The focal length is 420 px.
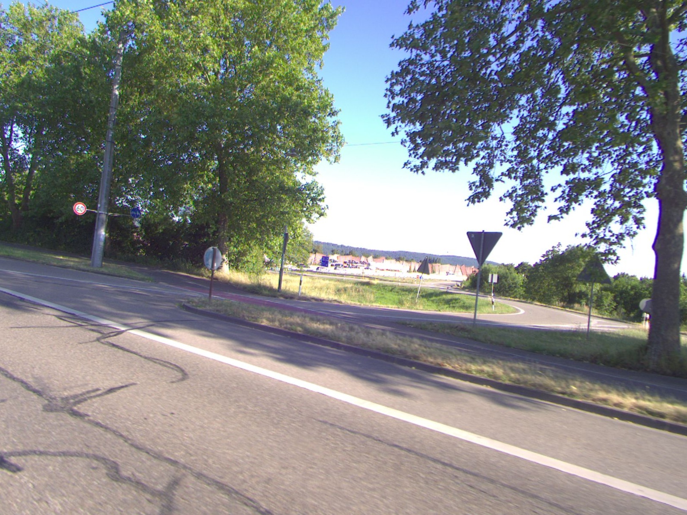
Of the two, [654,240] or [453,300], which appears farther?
[453,300]

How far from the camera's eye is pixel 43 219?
34119 mm

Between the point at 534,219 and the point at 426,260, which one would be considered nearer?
the point at 534,219

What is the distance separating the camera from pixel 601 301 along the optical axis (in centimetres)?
4968

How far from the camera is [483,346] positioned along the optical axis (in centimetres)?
1055

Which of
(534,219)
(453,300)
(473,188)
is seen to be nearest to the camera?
(473,188)

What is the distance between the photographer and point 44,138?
2762 cm

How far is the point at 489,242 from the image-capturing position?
13.0m

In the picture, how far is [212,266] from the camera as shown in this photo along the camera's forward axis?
11.2m

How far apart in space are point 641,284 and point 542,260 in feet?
66.3

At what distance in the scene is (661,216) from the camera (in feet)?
32.6

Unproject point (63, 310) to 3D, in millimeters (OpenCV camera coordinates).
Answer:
(-5591, 1023, 8382)

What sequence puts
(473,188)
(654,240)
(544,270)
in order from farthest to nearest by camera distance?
(544,270) > (473,188) > (654,240)

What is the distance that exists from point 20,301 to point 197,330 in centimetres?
405

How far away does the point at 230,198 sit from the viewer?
21543mm

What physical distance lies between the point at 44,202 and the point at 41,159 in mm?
5714

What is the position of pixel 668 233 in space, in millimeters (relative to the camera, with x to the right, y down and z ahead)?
(7483, -528, 9851)

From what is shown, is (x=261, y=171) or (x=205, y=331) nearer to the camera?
(x=205, y=331)

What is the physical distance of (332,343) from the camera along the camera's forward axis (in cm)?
812

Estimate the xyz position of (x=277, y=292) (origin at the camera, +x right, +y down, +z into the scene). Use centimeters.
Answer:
(-336, 172, 2134)

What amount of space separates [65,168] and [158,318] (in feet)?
69.6

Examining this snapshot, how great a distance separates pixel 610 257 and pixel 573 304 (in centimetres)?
4833

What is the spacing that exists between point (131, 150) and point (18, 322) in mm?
19040
